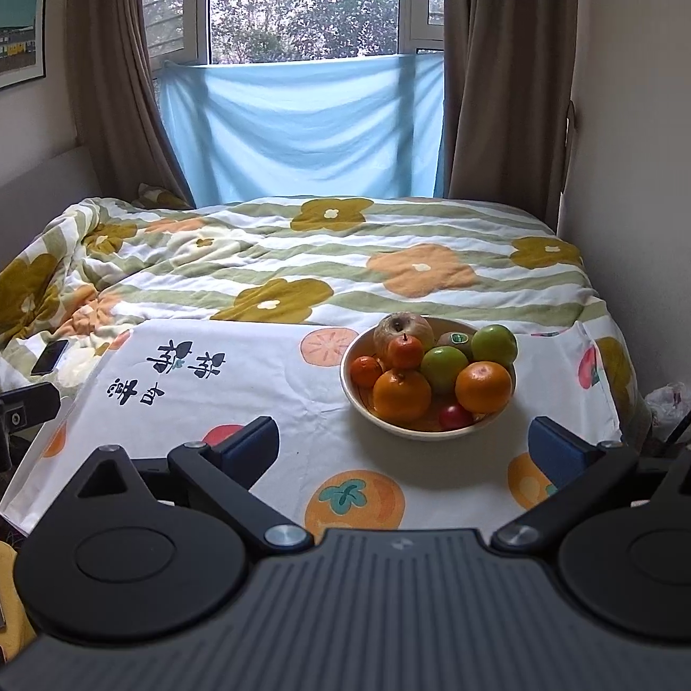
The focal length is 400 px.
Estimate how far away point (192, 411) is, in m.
0.427
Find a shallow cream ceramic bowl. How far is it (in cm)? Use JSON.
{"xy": [363, 344], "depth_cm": 49.3}
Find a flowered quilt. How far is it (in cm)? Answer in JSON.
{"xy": [112, 264], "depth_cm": 102.9}
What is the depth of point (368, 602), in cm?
4.3
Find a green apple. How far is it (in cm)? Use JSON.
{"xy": [494, 344], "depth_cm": 43.6}
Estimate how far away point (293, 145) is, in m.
1.591
